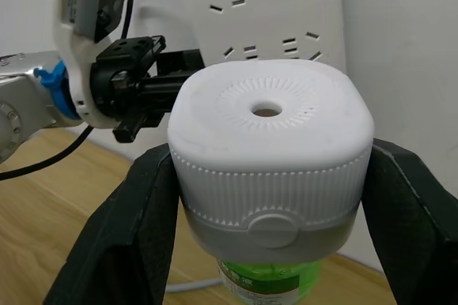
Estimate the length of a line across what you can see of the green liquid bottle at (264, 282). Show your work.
Physical size ≈ 3.4 cm
Edges: (223, 282), (316, 282)
Size in pixels = 316 - 223 = 93 px
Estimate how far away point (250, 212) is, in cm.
7.6
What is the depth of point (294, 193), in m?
0.07
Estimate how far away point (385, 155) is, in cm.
8.0
